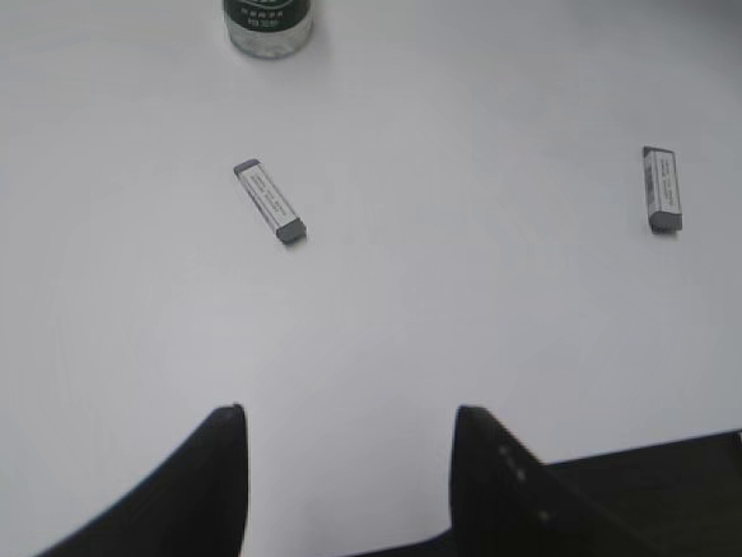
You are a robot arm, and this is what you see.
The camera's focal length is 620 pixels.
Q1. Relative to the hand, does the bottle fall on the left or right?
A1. Left

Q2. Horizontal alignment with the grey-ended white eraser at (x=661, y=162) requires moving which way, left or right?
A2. Right

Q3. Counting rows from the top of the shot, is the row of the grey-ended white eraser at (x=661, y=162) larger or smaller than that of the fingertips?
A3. Smaller

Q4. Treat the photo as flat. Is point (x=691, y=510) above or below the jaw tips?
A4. Below

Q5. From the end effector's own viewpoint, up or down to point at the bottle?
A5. Up

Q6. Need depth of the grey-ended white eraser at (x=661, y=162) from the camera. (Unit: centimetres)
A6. ~39.1cm

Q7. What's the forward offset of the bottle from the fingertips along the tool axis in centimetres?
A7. ~33.1cm

